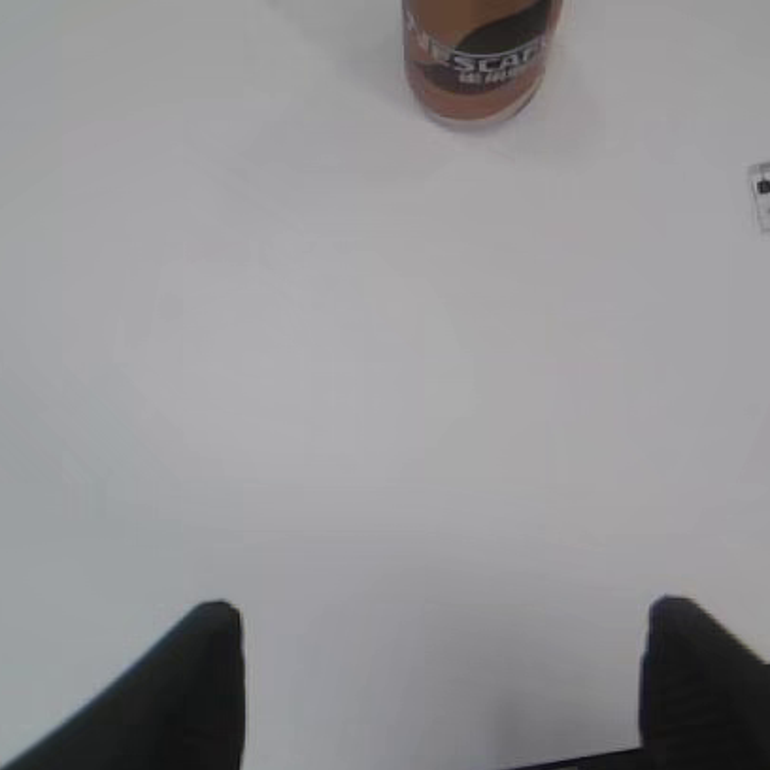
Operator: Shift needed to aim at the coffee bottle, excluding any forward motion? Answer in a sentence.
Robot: Move 0.012 m to the right and 0.077 m up to align with the coffee bottle.
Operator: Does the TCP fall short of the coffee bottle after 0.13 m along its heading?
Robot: yes
